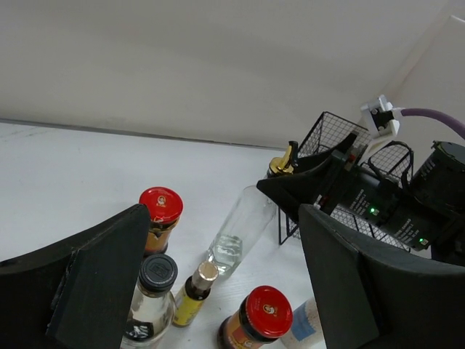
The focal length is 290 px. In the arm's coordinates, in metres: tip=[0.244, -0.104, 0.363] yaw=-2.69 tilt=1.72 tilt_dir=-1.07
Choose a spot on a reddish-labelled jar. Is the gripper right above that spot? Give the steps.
Reddish-labelled jar: pixel (158, 236)
Going straight down, the gripper lands at: (155, 339)
Gap right in the image ≈ -0.015 m
Gap up in the image ≈ 0.165 m
Image right, in the arm's axes = (cos(yaw), sin(yaw)) = (cos(-2.69), sin(-2.69)) = (-0.900, -0.436)
Image up, in the arm's axes = (-sin(yaw), cos(yaw)) = (0.436, -0.900)
Move = gap right × image right + gap up × image up = -0.015 × (-0.900, -0.436) + 0.165 × (0.436, -0.900) = (0.085, -0.142) m
Target = tip + move = (0.244, -0.104) + (0.085, -0.142) = (0.329, -0.246) m
Length of the move = √(0.085² + (-0.142)²) = 0.165 m
Lined up (within 0.02 m)? 0.165 ≥ 0.02, so no
